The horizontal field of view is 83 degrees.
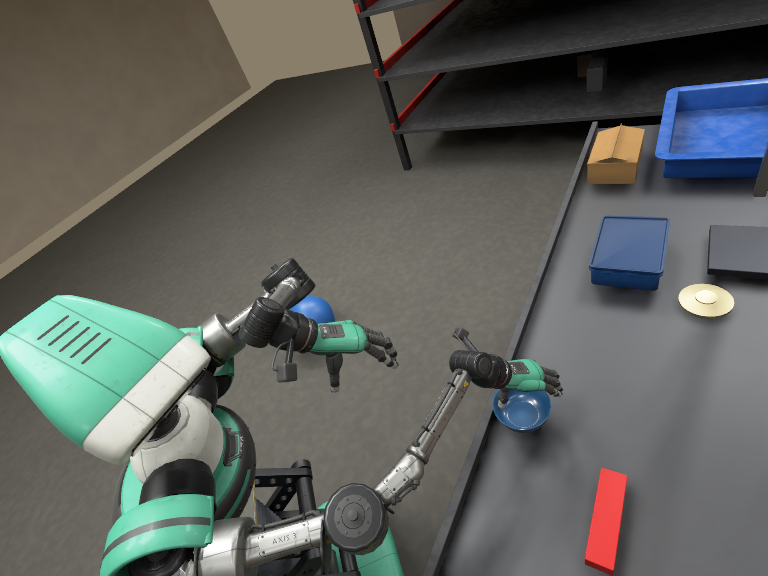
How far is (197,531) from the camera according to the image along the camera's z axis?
644mm

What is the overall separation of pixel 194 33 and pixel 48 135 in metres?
2.825

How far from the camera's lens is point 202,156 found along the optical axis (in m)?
5.893

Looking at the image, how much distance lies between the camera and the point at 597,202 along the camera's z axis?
146.0 cm

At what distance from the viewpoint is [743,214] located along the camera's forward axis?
1.235 meters

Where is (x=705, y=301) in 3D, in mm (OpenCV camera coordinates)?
(769, 32, 1047)

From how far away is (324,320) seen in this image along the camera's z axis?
96.15 inches

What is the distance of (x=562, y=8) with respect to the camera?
3205 mm

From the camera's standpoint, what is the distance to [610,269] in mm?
1144

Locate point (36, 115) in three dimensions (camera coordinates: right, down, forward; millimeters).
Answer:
(-4239, -2104, 5338)

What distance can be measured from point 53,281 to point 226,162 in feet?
7.454

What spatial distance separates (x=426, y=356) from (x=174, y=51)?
22.383ft

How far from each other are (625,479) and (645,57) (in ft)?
11.344

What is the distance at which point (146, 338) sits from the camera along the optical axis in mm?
714

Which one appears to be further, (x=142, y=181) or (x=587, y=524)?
(x=142, y=181)

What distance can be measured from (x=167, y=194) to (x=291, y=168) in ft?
5.600

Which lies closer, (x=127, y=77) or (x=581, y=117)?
(x=581, y=117)

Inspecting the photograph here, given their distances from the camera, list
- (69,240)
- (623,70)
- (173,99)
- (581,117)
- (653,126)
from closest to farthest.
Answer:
1. (653,126)
2. (581,117)
3. (623,70)
4. (69,240)
5. (173,99)

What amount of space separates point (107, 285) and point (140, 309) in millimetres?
766

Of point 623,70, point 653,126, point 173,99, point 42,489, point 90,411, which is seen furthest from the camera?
point 173,99

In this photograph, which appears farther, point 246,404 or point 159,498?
point 246,404

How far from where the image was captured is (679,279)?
3.744ft

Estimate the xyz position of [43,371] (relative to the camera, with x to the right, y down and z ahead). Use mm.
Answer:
(-502, 123, 646)
